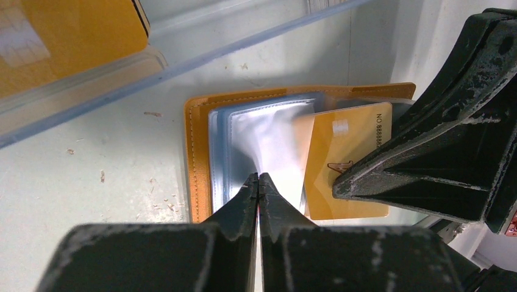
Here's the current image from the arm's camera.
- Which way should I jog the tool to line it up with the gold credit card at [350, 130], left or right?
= right
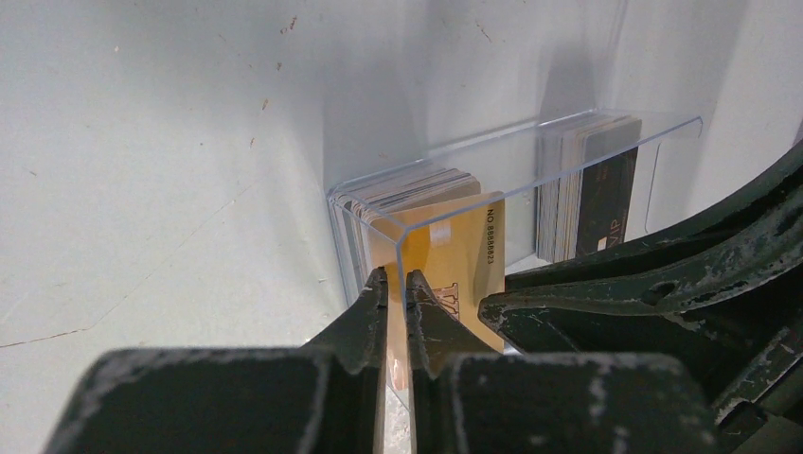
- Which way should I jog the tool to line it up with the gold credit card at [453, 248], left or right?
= right
